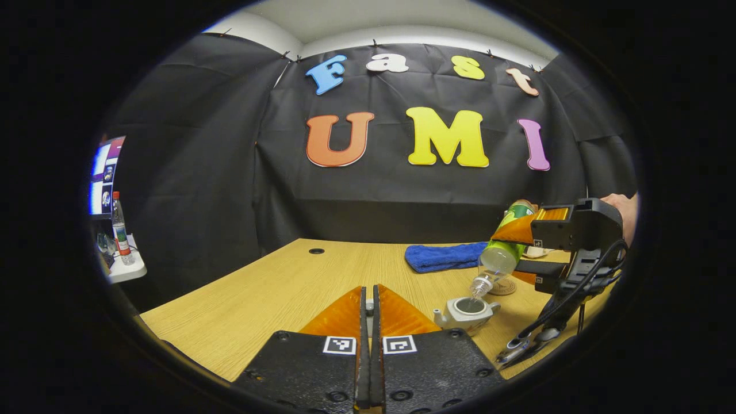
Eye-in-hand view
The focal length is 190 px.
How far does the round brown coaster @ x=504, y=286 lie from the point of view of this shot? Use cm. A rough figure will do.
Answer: ~28 centimetres
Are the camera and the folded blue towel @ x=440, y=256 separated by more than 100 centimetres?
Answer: no
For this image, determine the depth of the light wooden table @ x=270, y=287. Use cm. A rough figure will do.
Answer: ~30 centimetres
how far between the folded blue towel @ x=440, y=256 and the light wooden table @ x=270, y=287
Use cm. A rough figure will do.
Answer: ~41 centimetres
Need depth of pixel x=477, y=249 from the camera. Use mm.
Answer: ~472 millimetres
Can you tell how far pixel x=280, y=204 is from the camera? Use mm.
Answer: ~766 millimetres
